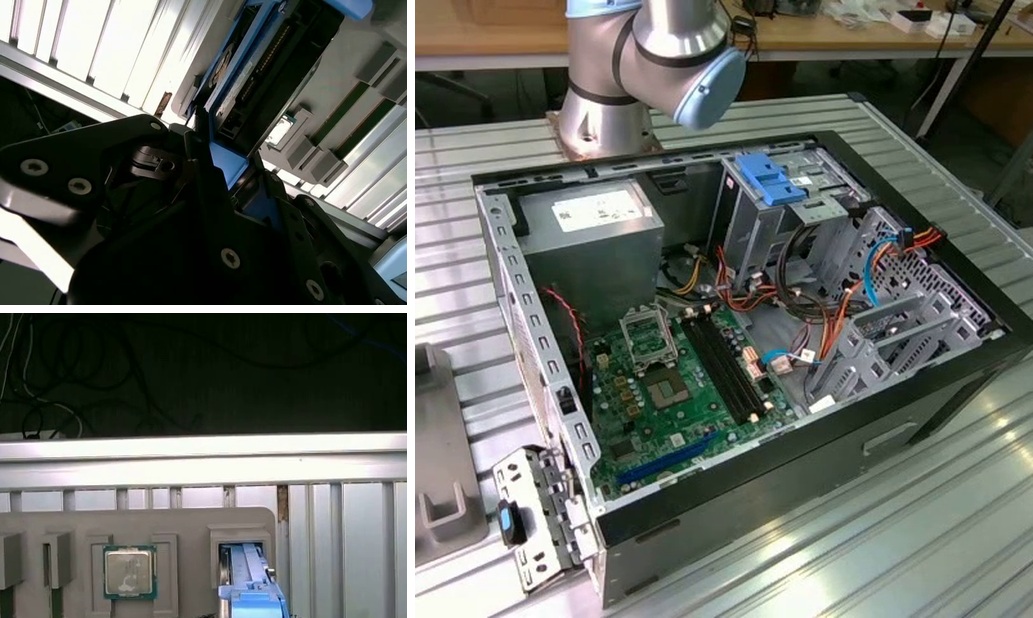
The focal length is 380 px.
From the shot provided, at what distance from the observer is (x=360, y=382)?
110.3cm

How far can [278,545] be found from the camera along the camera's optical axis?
0.278 metres

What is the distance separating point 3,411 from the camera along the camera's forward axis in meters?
1.144

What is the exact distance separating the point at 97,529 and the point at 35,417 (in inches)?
38.44

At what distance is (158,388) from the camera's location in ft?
3.669

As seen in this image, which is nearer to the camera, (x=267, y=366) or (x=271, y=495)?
(x=271, y=495)

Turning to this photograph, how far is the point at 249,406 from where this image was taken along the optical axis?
3.638ft

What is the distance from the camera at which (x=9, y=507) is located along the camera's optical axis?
0.934ft

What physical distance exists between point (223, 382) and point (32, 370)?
56.3cm

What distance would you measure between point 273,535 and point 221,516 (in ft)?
0.132

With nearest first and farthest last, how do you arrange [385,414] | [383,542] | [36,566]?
[36,566]
[383,542]
[385,414]

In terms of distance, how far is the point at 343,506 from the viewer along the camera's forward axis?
0.913ft

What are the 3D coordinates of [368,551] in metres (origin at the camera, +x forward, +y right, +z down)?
(0.278, 0.125, 0.065)

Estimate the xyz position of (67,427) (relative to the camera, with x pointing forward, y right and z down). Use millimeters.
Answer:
(1130, -396, -111)

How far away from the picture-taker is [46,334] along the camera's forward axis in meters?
1.141

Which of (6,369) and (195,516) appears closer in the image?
(195,516)

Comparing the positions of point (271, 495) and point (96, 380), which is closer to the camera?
point (271, 495)

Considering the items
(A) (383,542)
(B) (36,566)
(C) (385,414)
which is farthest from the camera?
(C) (385,414)

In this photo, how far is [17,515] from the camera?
0.277 meters

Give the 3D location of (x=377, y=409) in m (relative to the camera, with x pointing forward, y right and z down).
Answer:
(1.102, 0.516, -0.167)

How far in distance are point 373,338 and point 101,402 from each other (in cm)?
82.0

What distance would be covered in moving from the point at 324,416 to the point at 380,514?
0.875m

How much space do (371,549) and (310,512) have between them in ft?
0.180
